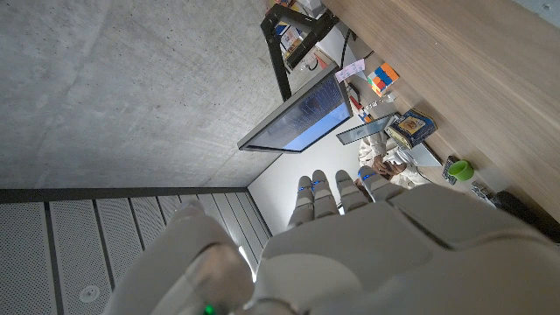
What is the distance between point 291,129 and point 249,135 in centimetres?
18.2

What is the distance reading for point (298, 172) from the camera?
2381 millimetres

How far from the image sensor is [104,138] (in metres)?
1.063

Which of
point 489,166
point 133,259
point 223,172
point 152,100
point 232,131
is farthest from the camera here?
point 223,172

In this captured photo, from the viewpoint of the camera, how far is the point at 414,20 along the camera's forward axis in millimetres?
284

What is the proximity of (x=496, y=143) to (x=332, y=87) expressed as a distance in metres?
0.386

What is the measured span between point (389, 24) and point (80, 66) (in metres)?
1.092

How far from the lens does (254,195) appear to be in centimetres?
263.2

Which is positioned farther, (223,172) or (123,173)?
(223,172)

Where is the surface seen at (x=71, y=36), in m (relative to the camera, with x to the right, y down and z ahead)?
(-0.756, -0.434, 0.700)

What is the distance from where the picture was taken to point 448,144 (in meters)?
0.553

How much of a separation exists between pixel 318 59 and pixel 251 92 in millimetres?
516

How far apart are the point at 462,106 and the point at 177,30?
1.047 meters

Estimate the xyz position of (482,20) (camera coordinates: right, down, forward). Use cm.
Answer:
(21.0, -14.0, 20.2)

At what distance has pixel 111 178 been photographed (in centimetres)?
130.0

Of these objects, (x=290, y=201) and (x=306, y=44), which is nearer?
(x=306, y=44)

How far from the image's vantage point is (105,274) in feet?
3.529

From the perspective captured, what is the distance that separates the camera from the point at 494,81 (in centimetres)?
23.9

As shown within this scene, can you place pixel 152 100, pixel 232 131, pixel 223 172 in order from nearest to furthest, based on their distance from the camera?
pixel 152 100 < pixel 232 131 < pixel 223 172

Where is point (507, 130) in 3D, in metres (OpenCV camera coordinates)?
(0.318, -0.047, 0.272)

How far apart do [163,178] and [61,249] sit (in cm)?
68.3

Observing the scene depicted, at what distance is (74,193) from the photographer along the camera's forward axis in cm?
119.3

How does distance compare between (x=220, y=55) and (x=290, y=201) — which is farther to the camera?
(x=290, y=201)
